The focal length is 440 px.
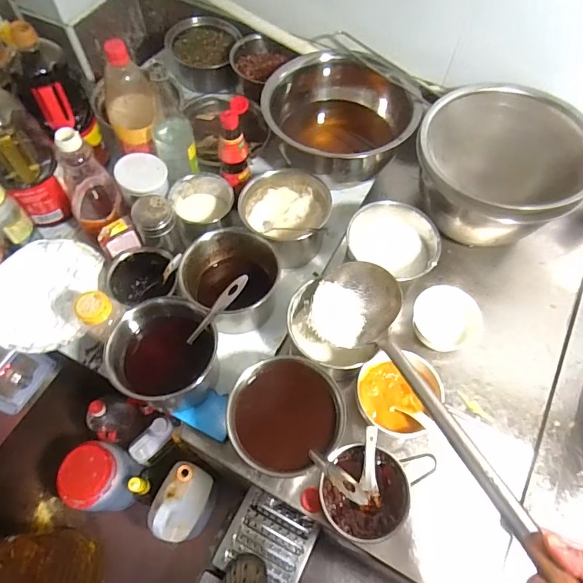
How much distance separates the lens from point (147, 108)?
819 millimetres

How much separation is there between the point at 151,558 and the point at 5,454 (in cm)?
57.1

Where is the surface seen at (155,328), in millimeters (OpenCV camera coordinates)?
(-219, 59, 718)

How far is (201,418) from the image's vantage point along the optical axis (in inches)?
27.37

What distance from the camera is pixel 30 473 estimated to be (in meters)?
1.398

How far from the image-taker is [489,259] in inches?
34.24

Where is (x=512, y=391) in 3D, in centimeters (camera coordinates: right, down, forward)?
(37.0, 16.8, 74.3)

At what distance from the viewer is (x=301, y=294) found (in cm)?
70.4

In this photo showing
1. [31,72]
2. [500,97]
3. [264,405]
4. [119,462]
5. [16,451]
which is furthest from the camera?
[16,451]

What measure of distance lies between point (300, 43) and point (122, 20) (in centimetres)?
52.2

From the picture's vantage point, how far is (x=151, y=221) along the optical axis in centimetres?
71.2

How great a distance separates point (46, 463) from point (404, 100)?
1501mm

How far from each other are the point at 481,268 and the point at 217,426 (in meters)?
0.571

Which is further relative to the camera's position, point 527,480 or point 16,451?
point 16,451

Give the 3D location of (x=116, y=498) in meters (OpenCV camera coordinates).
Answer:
(-0.474, 0.562, 1.204)

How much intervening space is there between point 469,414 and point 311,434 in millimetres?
283

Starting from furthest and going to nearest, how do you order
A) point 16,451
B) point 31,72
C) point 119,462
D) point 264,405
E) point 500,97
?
point 16,451 > point 119,462 > point 500,97 > point 31,72 > point 264,405

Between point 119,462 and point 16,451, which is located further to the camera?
point 16,451

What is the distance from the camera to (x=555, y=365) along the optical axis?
0.772m

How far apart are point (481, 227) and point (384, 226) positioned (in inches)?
7.65

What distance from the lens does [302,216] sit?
0.833 m

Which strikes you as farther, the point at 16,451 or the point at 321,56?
the point at 16,451

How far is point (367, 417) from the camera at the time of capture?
2.133 ft
